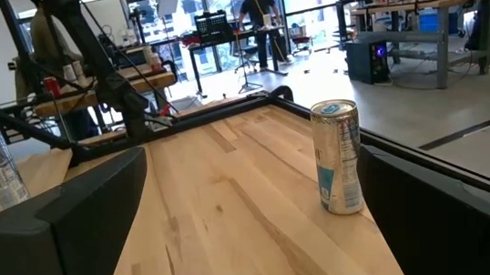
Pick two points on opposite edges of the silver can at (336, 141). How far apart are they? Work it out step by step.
Real span ≈ 13.8 cm
Opposite edges: (333, 100), (342, 213)
Apparent span = sqrt((342 - 333)^2 + (213 - 100)^2) = 113 px
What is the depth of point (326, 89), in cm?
348.9
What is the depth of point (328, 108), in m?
0.340
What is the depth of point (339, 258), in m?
0.308
